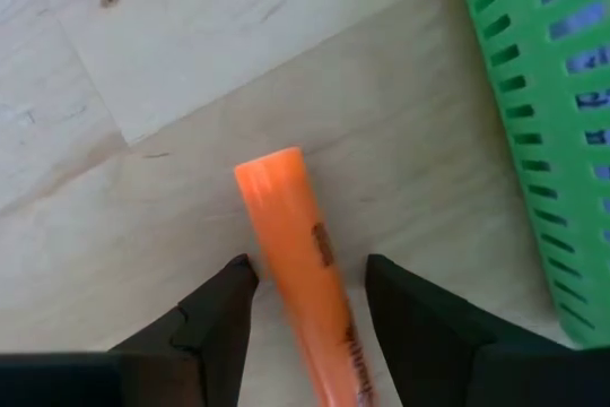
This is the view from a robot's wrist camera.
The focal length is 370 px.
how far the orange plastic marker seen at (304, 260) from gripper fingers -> around 1.7 centimeters
